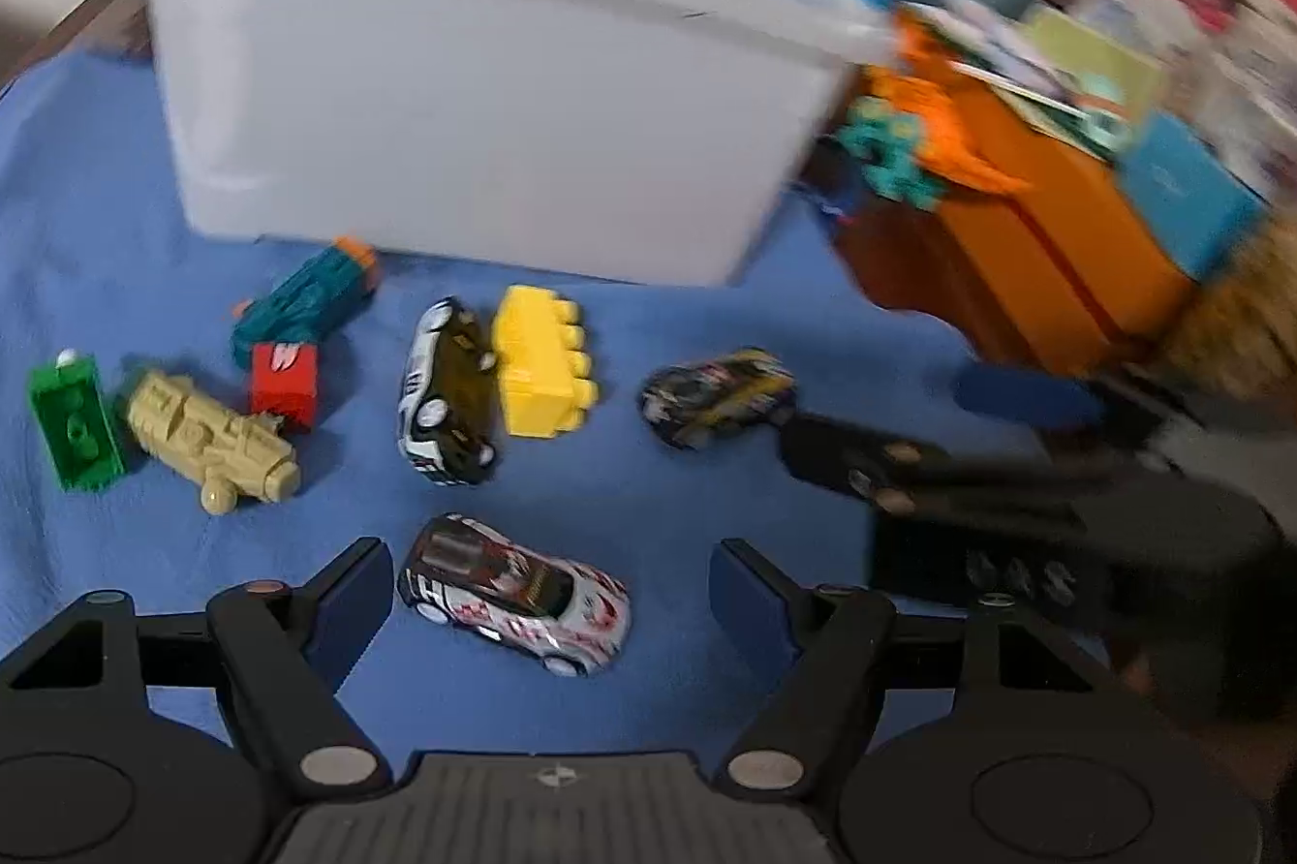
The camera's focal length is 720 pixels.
Query: Judging by the image, how wide do you think the silver-and-red toy racing car near [515, 591] is? Use cm. No need to be exact. Say it as you would aloud.
Result: Three centimetres.
Query: Tell me the actual length of the silver-and-red toy racing car near [515, 591]. Use cm. No need to be exact. Say it as you would aloud.
Result: Six centimetres.
Query: Give me the depth of the silver-and-red toy racing car near [515, 591]. Use cm. No need to be exact. Say it as you would aloud.
Result: Eighteen centimetres.
